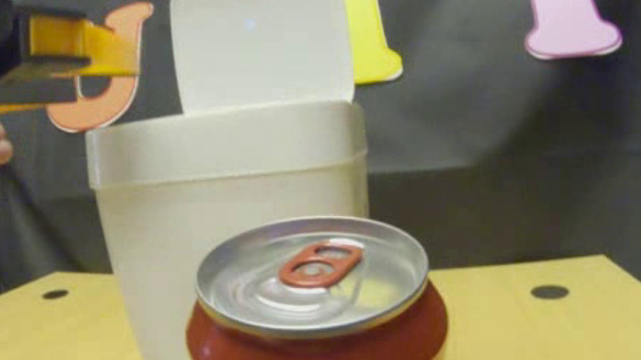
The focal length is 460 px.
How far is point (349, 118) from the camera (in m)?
0.302
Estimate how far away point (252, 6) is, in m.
0.428
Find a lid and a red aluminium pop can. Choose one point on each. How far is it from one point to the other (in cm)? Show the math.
Lid: pixel (314, 275), depth ≈ 10.3 cm
Red aluminium pop can: pixel (314, 337), depth ≈ 8.6 cm
Difference across the image ≈ 1.1 cm
Depth difference = 10.3 - 8.6 = 1.7 cm
Distance = sqrt(difference across the image^2 + depth difference^2) = sqrt(1.1^2 + 1.7^2) = 2.0 cm
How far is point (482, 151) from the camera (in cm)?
69.4
